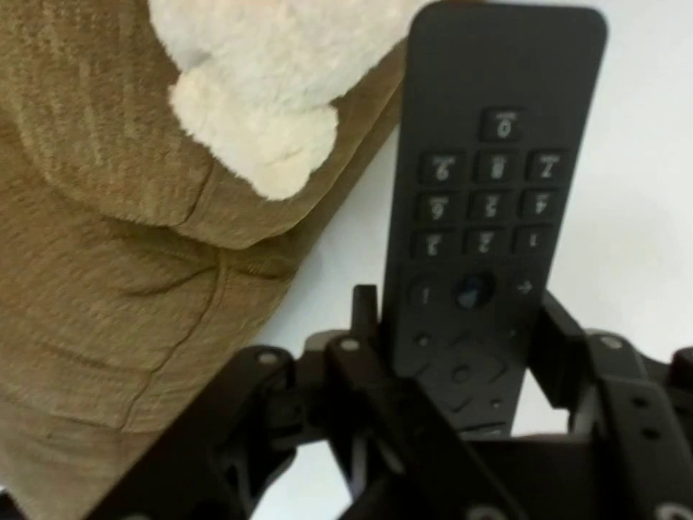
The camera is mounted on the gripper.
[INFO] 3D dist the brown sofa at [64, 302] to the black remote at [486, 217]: 398 millimetres
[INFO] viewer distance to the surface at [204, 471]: 86 millimetres
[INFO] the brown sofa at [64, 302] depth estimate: 428 millimetres
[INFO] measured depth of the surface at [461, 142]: 124 millimetres
